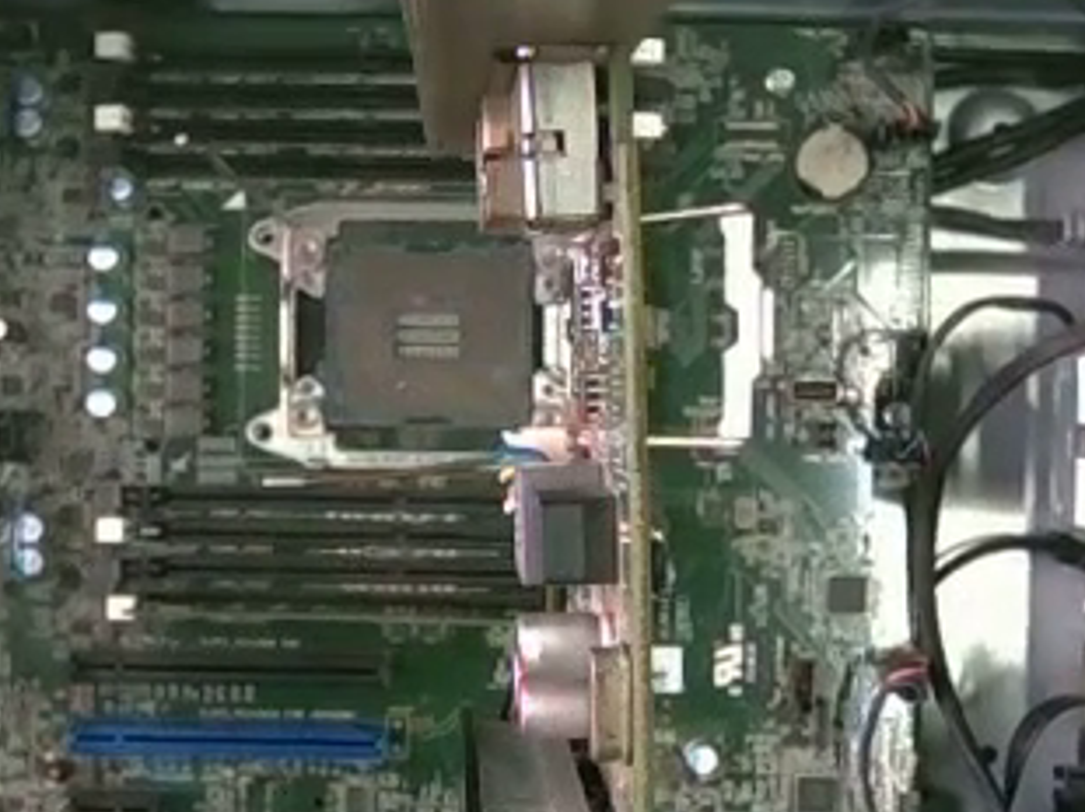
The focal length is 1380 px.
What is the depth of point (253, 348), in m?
0.40
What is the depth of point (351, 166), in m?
0.39
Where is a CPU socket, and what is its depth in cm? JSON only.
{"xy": [421, 327], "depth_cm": 39.2}
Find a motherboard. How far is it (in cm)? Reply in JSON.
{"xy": [250, 425], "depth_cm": 39.5}
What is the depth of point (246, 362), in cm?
39.5
